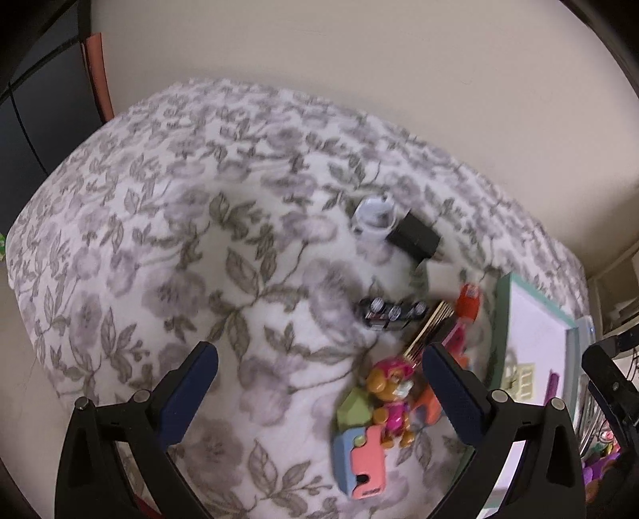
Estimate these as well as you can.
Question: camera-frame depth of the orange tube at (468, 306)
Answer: 0.235 m

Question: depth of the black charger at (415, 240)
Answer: 0.254 m

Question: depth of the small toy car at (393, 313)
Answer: 0.209 m

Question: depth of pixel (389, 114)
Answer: 0.419 m

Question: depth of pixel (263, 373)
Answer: 0.198 m

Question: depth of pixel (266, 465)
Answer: 0.160 m

